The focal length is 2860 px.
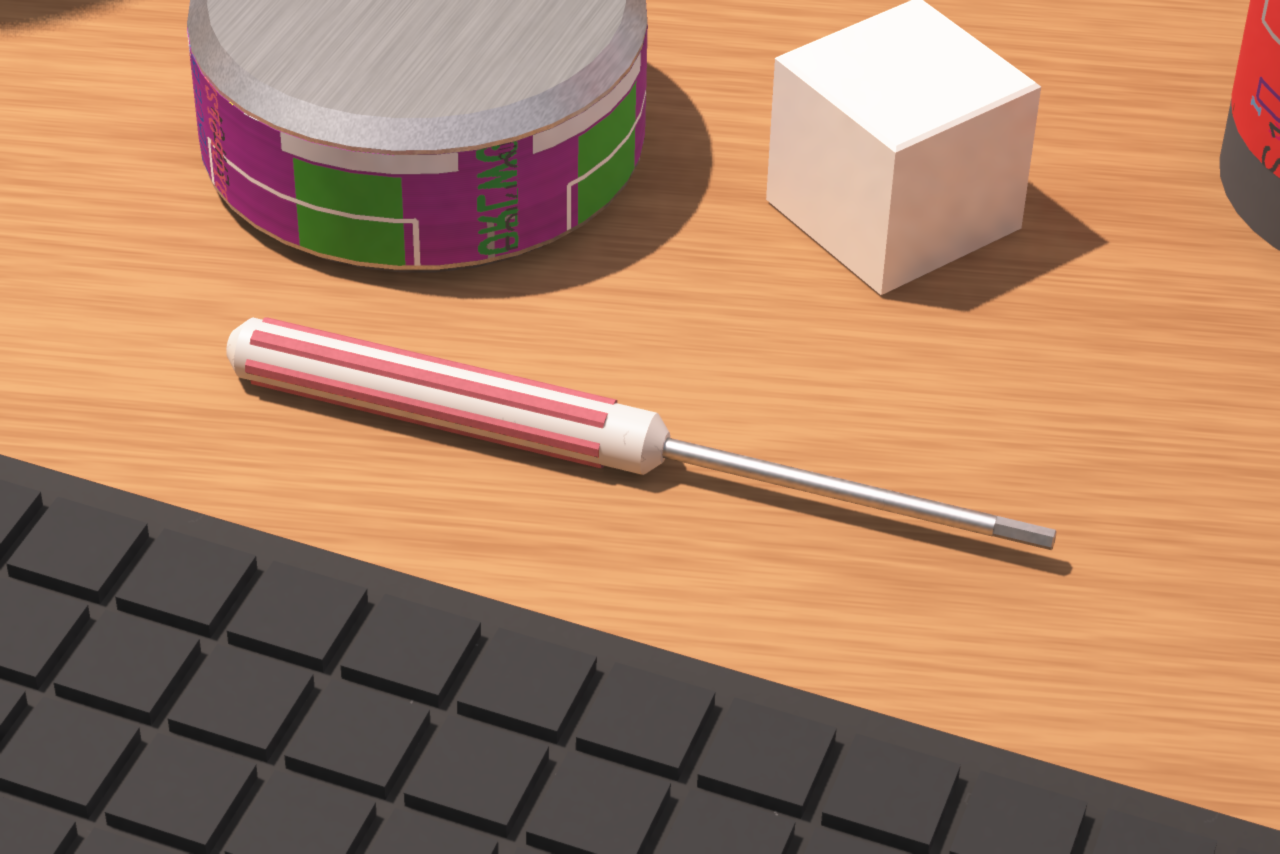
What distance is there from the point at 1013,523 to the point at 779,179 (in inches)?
3.79

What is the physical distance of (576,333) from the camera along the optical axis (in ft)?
1.674

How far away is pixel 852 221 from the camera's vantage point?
51.7 centimetres

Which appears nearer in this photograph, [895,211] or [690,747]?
[690,747]

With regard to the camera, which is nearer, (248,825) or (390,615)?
(248,825)

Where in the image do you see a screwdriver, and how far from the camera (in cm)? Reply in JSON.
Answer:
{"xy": [538, 417], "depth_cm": 48.0}

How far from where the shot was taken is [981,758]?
1.380 ft

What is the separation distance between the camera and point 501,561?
46.8 centimetres

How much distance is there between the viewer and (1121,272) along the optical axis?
526 millimetres

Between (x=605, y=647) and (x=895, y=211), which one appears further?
(x=895, y=211)

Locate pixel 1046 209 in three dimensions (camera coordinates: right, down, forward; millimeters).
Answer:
(77, -41, 539)

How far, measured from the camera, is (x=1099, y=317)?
51.6 centimetres

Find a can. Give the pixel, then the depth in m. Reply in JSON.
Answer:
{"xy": [419, 122], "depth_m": 0.498}

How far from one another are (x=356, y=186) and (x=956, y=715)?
0.145 meters

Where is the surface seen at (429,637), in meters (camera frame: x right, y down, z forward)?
(-0.032, 0.032, 0.432)

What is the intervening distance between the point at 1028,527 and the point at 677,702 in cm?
7.6

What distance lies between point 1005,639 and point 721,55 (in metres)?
0.164

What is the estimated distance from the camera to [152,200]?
53.6 cm

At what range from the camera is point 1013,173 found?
1.711 ft
